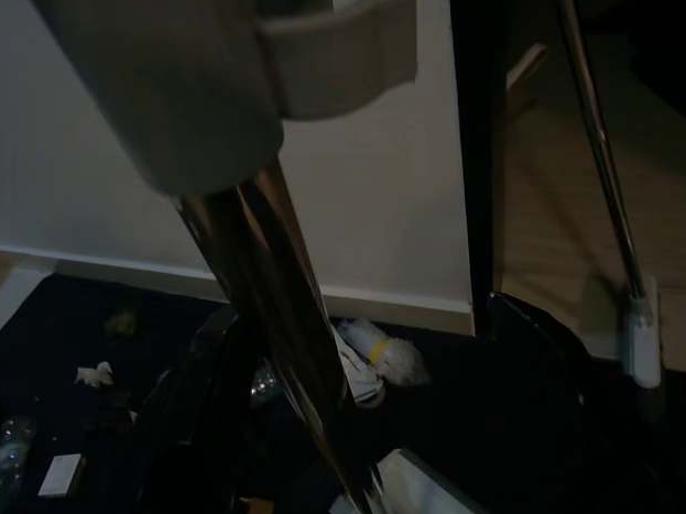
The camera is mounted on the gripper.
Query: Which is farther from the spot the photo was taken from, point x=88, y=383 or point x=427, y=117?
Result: Point x=88, y=383
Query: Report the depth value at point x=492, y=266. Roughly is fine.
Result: Approximately 645 mm
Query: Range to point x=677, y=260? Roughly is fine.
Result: Approximately 794 mm
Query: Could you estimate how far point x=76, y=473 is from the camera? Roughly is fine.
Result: Approximately 768 mm
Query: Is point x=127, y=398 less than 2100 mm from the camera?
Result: Yes
